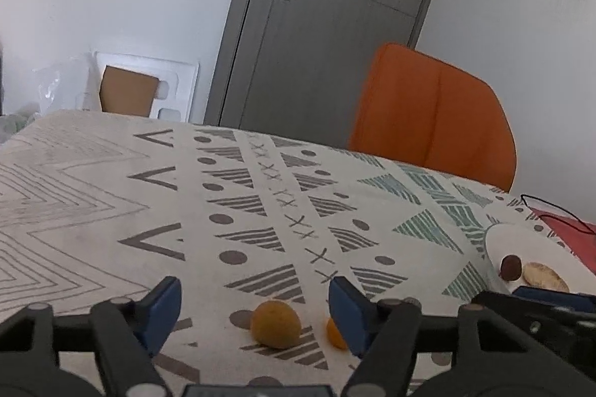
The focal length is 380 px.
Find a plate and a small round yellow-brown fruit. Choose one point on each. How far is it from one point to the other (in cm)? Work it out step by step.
Plate: pixel (503, 239), depth: about 31.6 cm
Small round yellow-brown fruit: pixel (274, 324), depth: about 18.8 cm
Gap across the image: about 23.8 cm
Depth gap = 31.6 - 18.8 = 12.8 cm
Distance = sqrt(gap across the image^2 + depth gap^2) = sqrt(23.8^2 + 12.8^2) = 27.0 cm
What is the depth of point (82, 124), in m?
0.366
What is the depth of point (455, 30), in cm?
131.8
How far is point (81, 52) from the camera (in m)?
1.406
